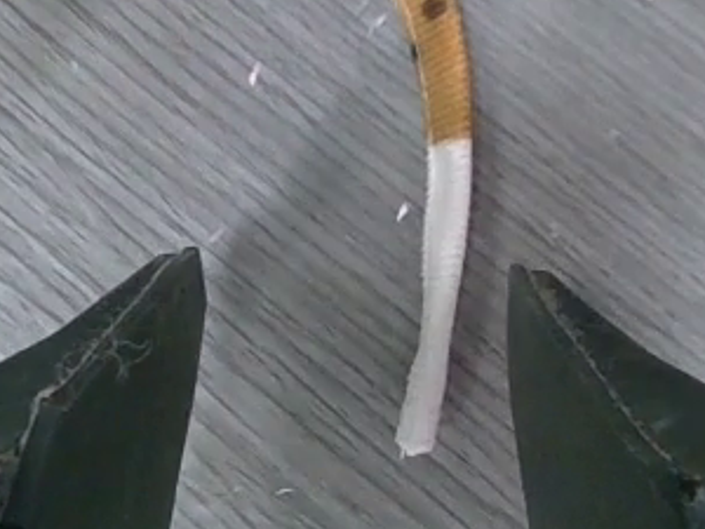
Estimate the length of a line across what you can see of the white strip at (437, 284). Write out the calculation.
True span: about 5.0 cm
Endpoints: (419, 454), (454, 138)
Span in the image = sqrt((454 - 419)^2 + (454 - 138)^2) = 318 px
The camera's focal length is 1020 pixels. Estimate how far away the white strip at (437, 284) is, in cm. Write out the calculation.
Distance from the camera = focal length * true span / span in the image = 1020 * 5.0 / 318 = 16.0 cm
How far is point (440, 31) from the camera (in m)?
0.17
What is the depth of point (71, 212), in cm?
17.8
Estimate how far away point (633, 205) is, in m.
0.17
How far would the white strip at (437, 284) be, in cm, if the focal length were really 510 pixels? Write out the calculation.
Distance from the camera = focal length * true span / span in the image = 510 * 5.0 / 318 = 8.0 cm
